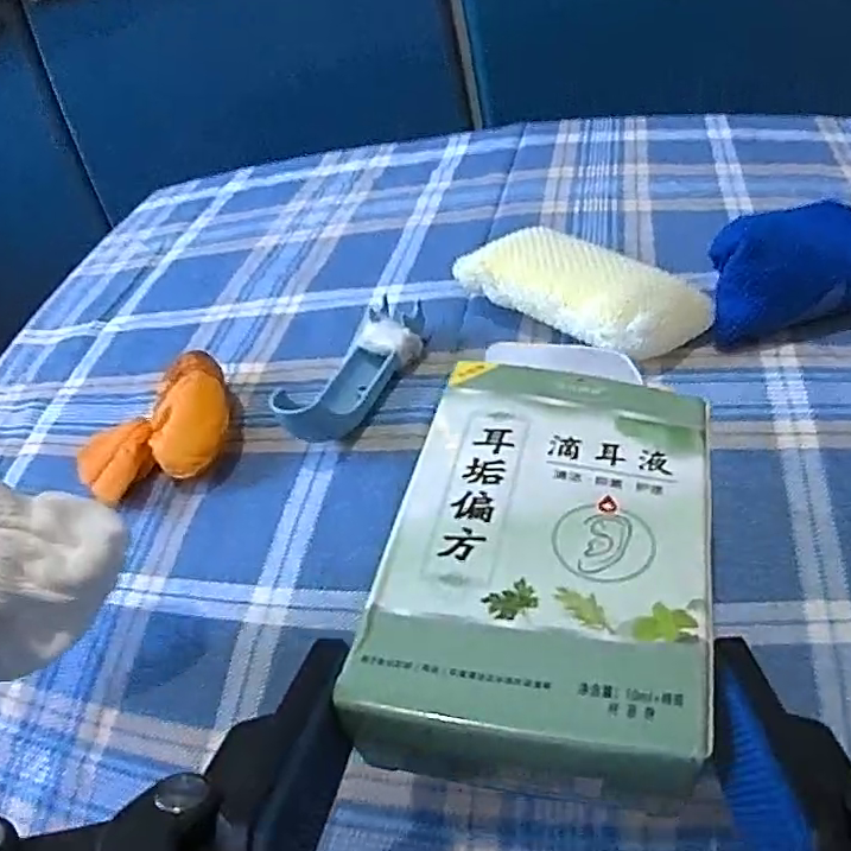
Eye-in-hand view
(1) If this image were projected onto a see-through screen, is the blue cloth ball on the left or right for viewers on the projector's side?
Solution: right
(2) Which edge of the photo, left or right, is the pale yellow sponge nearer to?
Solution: right
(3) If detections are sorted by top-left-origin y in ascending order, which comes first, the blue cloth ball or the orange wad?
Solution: the blue cloth ball
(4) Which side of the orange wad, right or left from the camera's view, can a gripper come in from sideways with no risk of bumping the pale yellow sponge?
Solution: left
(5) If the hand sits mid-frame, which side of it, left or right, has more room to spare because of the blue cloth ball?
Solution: left
